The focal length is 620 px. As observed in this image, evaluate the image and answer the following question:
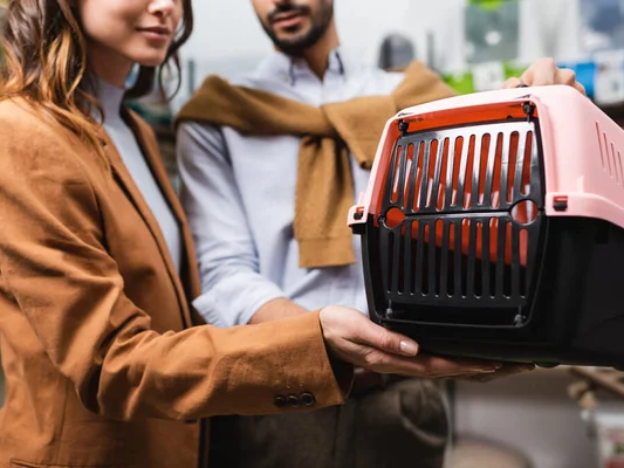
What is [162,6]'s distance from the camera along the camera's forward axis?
939 mm

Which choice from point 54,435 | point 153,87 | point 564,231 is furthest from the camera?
point 153,87

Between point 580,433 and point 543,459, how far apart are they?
7.5 inches

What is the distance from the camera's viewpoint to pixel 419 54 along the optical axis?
2605mm

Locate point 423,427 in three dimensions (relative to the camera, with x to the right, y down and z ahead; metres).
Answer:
(0.18, 0.32, 1.01)

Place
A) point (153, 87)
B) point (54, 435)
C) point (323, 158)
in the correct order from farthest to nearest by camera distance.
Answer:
point (153, 87) > point (323, 158) > point (54, 435)

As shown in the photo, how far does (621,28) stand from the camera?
7.59 ft

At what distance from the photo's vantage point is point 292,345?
0.71 m

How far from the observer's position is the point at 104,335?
0.75 metres

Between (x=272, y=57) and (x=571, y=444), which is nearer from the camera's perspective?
(x=272, y=57)

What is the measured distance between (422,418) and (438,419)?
4 centimetres

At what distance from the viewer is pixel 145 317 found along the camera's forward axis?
0.80m

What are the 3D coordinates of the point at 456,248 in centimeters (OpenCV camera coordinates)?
(13, 1, 58)

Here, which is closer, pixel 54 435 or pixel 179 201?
pixel 54 435

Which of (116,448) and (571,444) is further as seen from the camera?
(571,444)

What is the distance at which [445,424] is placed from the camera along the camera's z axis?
1.05m

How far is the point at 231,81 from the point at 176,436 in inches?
25.0

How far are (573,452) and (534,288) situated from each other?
7.97 ft

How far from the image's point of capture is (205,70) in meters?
1.61

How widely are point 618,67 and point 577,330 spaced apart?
6.77 ft

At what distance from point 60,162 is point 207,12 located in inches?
44.4

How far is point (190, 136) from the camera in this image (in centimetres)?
110

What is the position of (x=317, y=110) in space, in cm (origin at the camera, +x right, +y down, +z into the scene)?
(1, -21, 105)
